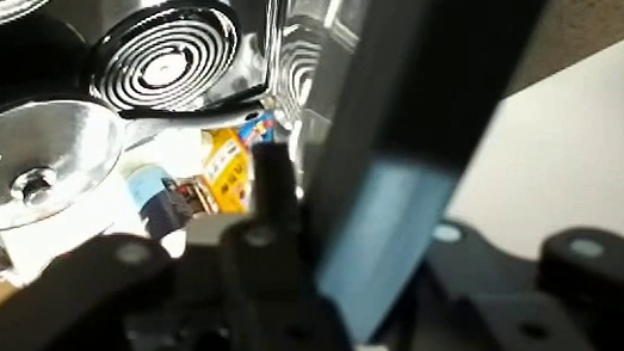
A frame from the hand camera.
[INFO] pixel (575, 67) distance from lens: 0.412 m
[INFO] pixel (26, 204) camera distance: 1.107 m
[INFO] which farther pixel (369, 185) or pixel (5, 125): pixel (5, 125)
